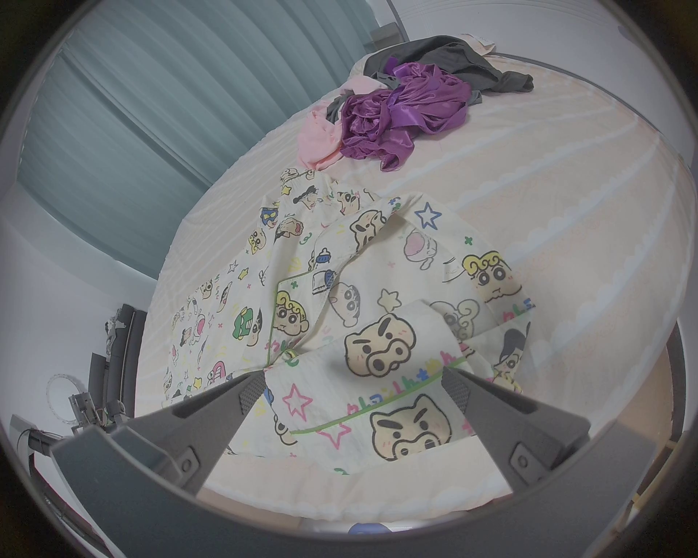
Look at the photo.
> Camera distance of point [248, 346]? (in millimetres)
203 mm
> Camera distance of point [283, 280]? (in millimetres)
207 mm
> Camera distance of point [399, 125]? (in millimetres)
228 mm
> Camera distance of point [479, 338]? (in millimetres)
105 mm
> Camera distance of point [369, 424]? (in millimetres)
97 mm
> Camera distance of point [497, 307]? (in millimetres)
116 mm
